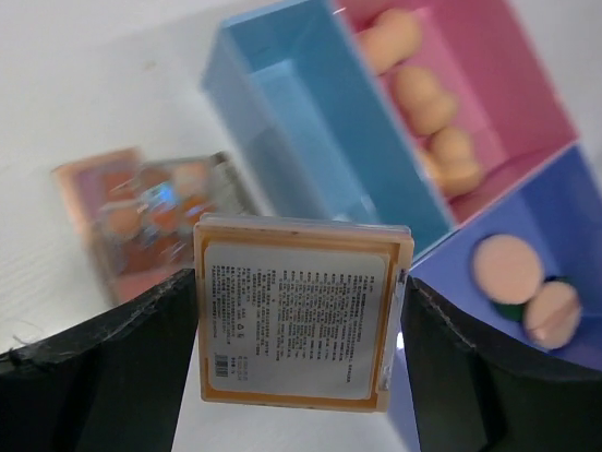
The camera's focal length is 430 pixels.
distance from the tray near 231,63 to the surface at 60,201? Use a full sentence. As the crow flies, the tray near 231,63 to the surface at 60,201 is 13 centimetres.
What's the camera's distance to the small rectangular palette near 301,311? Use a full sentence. The small rectangular palette near 301,311 has a depth from the camera of 14 centimetres.
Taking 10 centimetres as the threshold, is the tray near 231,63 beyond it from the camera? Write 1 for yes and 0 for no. 1
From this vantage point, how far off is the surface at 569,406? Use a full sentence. The distance from the camera to the surface at 569,406 comes out to 5 centimetres.
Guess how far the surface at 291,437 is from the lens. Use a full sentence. In camera coordinates, the surface at 291,437 has a depth of 28 centimetres.
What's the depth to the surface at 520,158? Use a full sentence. The surface at 520,158 appears at a camera distance of 36 centimetres.
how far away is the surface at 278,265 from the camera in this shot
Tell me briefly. The camera depth at the surface at 278,265 is 13 centimetres.
